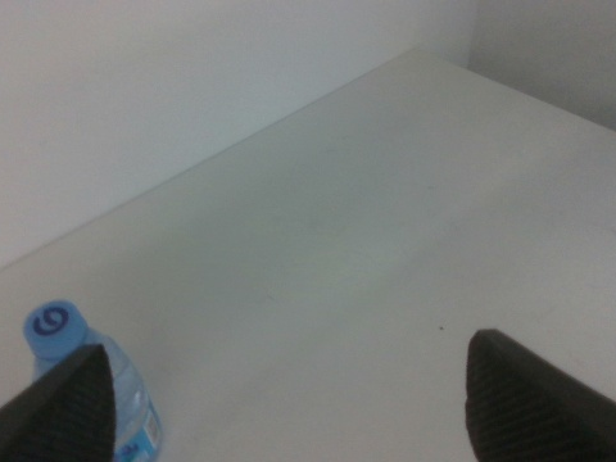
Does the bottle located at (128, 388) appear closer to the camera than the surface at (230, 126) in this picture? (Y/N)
Y
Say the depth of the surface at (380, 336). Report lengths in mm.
roughly 511 millimetres
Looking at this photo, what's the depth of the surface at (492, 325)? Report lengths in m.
roughly 0.512 metres
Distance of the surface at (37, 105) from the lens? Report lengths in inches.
roughly 20.5 inches
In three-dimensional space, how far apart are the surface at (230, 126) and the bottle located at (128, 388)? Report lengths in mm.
roughly 390 millimetres
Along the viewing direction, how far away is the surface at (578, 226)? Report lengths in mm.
roughly 589 millimetres
